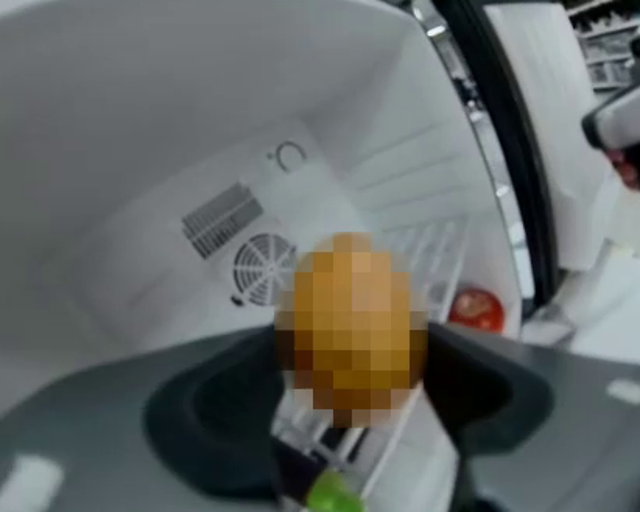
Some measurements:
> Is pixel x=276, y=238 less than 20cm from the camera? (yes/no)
no
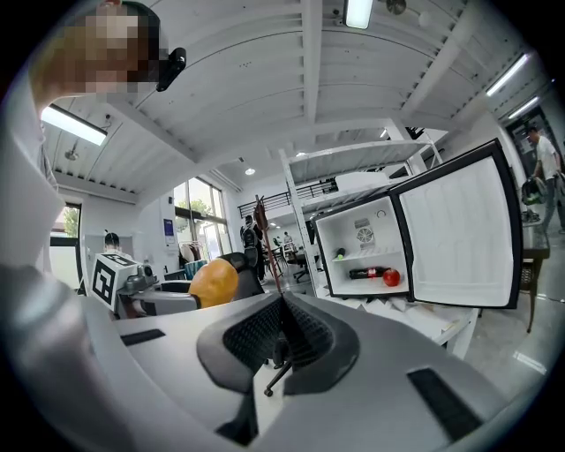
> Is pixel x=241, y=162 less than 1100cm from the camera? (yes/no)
yes
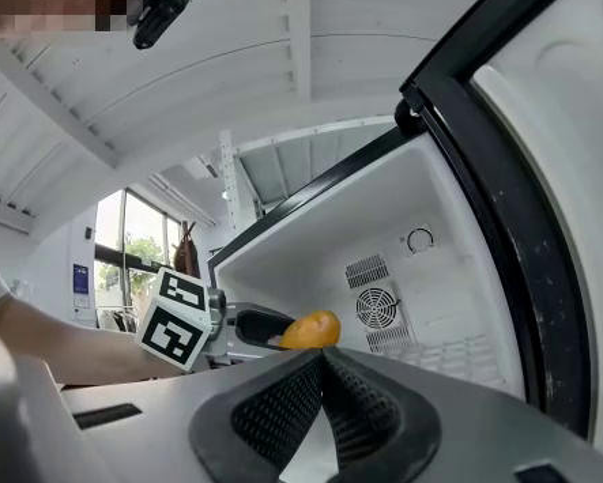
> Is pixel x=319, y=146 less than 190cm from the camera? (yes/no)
yes
